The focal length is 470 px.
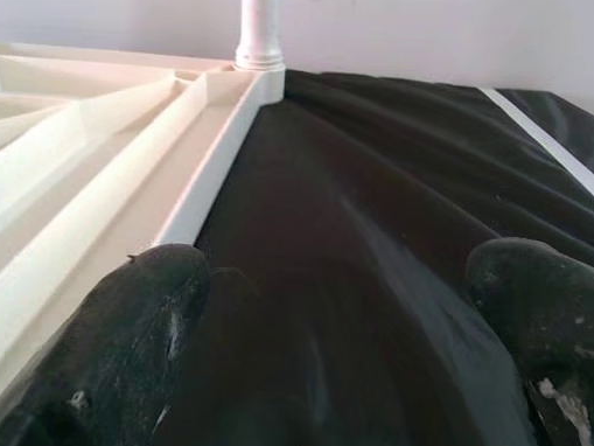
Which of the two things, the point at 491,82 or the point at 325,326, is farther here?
the point at 491,82

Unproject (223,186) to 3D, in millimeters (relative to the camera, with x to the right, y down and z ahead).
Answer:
(-48, -24, 311)

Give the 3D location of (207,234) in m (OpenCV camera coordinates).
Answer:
(-0.050, 0.006, 0.265)

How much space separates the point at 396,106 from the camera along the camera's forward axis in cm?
48.7

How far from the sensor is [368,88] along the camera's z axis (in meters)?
0.524

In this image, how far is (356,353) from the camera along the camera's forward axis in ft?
0.667

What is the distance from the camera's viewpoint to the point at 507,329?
0.085 meters

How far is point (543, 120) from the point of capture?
0.470 meters

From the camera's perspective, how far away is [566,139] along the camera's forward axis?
436 millimetres

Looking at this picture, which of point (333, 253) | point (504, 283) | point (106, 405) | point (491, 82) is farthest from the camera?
point (491, 82)

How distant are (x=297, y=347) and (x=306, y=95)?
0.342m

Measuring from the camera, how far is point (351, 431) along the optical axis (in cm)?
17.2

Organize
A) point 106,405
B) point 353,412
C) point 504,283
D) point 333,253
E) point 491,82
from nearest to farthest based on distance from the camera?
point 106,405 → point 504,283 → point 353,412 → point 333,253 → point 491,82

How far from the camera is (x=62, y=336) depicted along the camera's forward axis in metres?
0.067

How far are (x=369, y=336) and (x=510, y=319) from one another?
0.435 ft

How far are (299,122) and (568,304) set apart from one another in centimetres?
38.1

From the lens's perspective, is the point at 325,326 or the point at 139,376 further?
the point at 325,326

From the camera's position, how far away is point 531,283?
0.081 m

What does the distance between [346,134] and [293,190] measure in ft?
0.385

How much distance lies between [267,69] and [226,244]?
0.797 ft

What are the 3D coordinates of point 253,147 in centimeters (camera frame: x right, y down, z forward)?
(-3.4, -6.0, 37.9)

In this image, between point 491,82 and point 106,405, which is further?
point 491,82

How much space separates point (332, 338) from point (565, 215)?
0.217 meters
